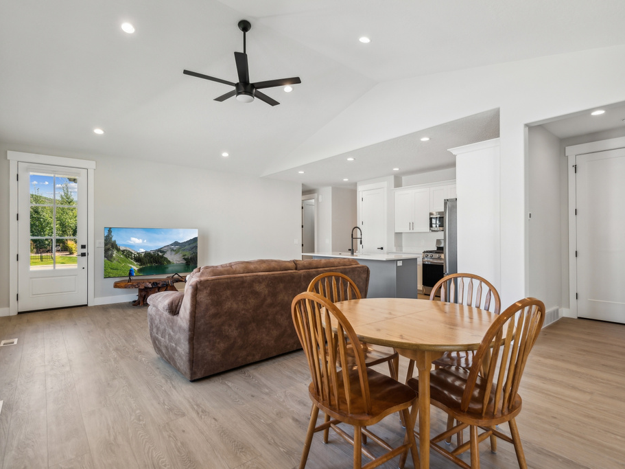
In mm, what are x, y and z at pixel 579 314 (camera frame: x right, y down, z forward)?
(3625, 1081, 4461)

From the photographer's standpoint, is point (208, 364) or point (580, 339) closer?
point (208, 364)

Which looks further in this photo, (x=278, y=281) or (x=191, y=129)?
(x=191, y=129)

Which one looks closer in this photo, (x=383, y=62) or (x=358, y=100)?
(x=383, y=62)

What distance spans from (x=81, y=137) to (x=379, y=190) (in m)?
5.56

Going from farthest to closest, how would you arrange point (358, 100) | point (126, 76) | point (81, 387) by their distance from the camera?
point (358, 100)
point (126, 76)
point (81, 387)

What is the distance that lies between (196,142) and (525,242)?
4895mm

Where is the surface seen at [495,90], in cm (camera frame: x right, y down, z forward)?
(199, -156, 358)

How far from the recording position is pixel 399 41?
3.21 m

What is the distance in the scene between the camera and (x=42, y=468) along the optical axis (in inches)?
64.6

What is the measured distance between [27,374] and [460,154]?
16.5 ft

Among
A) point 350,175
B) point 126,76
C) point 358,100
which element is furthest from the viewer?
point 350,175

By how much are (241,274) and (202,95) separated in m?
2.81

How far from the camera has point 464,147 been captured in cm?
419

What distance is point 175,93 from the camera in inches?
166

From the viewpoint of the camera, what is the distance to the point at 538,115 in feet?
10.7

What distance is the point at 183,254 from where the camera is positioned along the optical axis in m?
6.05

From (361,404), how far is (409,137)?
12.9ft

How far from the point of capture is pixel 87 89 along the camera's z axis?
12.8 feet

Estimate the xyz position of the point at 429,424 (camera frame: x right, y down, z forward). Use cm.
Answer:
(48, 79, 137)

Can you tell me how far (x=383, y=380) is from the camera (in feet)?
5.35

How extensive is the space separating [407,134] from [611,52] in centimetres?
209

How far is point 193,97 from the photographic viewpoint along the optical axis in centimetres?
436
